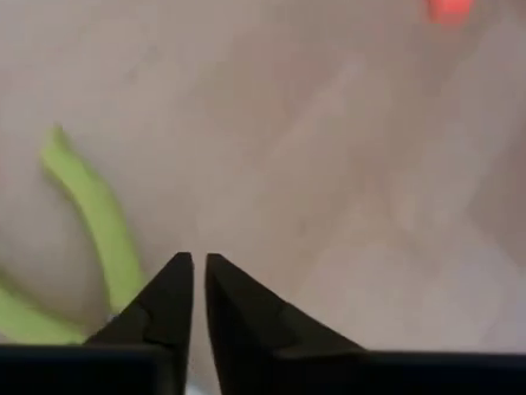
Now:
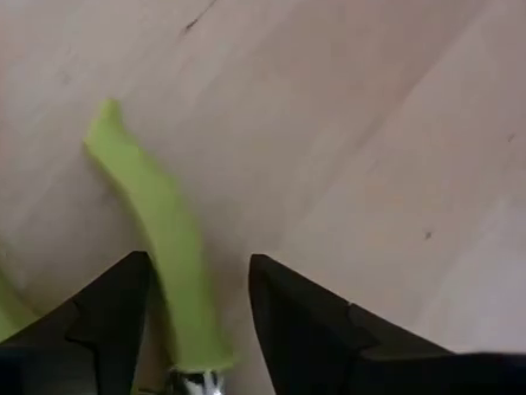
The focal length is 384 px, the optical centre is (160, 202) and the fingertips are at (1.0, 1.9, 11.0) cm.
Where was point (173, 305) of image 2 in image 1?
[108, 269]
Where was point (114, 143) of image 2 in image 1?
[63, 158]
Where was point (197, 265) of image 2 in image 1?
[127, 243]
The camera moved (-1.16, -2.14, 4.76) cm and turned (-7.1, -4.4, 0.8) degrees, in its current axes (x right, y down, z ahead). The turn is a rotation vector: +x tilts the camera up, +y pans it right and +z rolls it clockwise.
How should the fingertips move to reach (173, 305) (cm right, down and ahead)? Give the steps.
In image 1: (108, 269)
Lens distortion: small
Corrected for the turn = (108, 269) rotated by (7.1, 4.4, -0.8) degrees = (139, 221)
Shift in y = 221 - 305 = -84 px
Pixels from centre = 221 - 202 = 19 px
Depth = (focal length * move down - pixels from centre * move ahead) / shift = (384 * (-2.14) - 19 * 4.76) / (-84) = (-821.76 - 90.44) / (-84) = -912.2 / (-84) = 10.9 cm
Right of the camera = (x - centre x) * depth / focal length = (173 - 160) * 10.9 / 384 = 0.4 cm
Down from the camera = (y - centre y) * depth / focal length = (305 - 202) * 10.9 / 384 = 2.9 cm
From the fingertips = (right, down, depth) - fingertips = (0.4, 2.9, 10.9) - (1.0, 1.9, 11.0) = (-0.6, 1.0, -0.1) cm
Is that point where the fingertips would close? yes
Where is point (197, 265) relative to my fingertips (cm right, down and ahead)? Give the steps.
In image 1: (127, 243)
Lens distortion: small
Corrected for the turn = (127, 243) rotated by (7.1, 4.4, -0.8) degrees = (157, 195)
Shift in y = 195 - 265 = -70 px
Pixels from centre = 195 - 202 = -7 px
Depth = (focal length * move down - pixels from centre * move ahead) / shift = (384 * (-2.14) - (-7) * 4.76) / (-70) = (-821.76 - (-33.32)) / (-70) = -788.44 / (-70) = 11.3 cm
Right of the camera = (x - centre x) * depth / focal length = (197 - 160) * 11.3 / 384 = 1.1 cm
Down from the camera = (y - centre y) * depth / focal length = (265 - 202) * 11.3 / 384 = 1.9 cm
From the fingertips = (right, down, depth) - fingertips = (1.1, 1.9, 11.3) - (1.0, 1.9, 11.0) = (0.1, 0.0, 0.3) cm
Is that point where the fingertips would close? yes
